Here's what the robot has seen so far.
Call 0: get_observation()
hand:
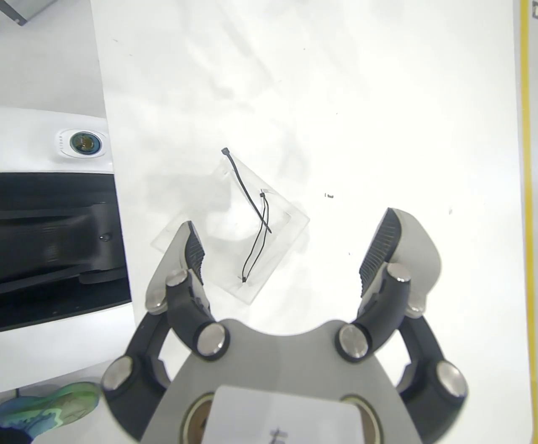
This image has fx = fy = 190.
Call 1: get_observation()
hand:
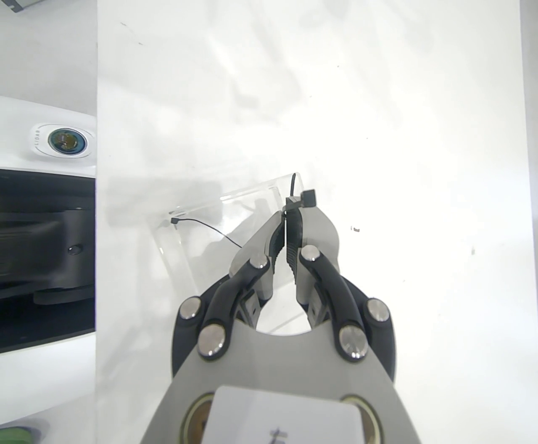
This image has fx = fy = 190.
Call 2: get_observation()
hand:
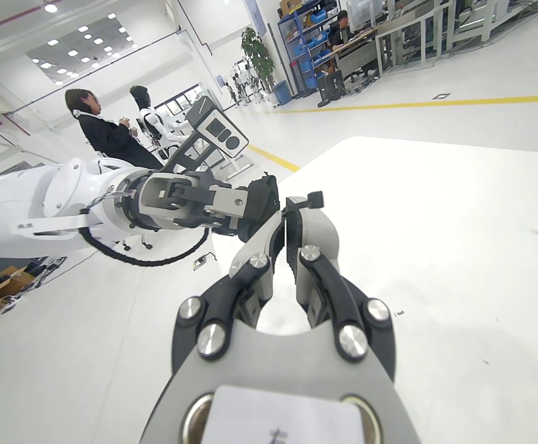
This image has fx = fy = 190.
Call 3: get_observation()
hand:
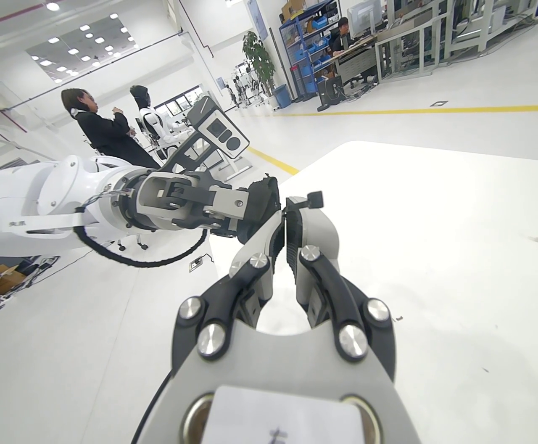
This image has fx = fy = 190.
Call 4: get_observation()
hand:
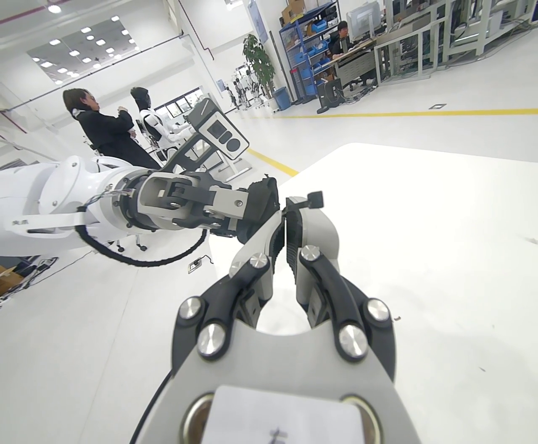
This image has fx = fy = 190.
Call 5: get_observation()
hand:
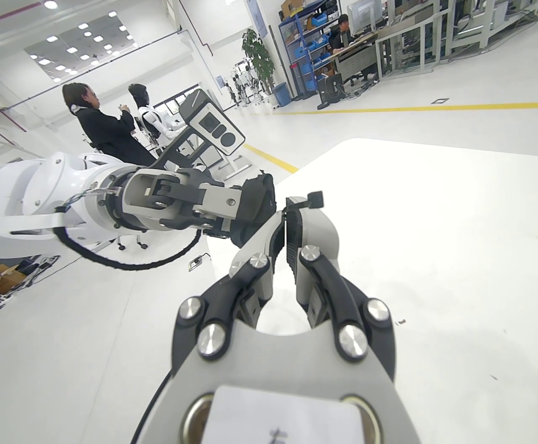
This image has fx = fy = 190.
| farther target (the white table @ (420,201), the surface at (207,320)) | The white table @ (420,201). |
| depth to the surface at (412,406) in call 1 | 0.21 meters. |
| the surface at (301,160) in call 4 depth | 2.44 meters. |
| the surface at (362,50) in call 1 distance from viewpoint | 0.21 meters. |
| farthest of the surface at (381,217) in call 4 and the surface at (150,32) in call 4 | The surface at (150,32) in call 4. |
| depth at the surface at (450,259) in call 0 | 0.29 meters. |
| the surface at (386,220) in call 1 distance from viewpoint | 0.21 meters. |
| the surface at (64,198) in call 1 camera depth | 0.41 meters. |
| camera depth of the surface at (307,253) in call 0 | 0.22 meters. |
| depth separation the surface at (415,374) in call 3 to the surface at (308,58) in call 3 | 3.90 meters. |
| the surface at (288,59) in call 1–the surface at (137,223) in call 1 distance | 0.19 meters. |
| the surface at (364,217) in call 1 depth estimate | 0.20 meters. |
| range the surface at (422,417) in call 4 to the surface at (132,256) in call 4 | 2.83 meters. |
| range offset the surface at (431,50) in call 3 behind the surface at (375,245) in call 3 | 2.70 meters. |
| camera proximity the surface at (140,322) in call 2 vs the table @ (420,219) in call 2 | The table @ (420,219) in call 2. |
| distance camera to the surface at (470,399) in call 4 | 0.17 meters. |
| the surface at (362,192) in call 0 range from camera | 0.24 meters. |
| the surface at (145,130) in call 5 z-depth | 2.36 meters. |
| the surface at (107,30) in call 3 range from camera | 4.52 meters. |
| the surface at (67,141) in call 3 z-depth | 4.71 meters. |
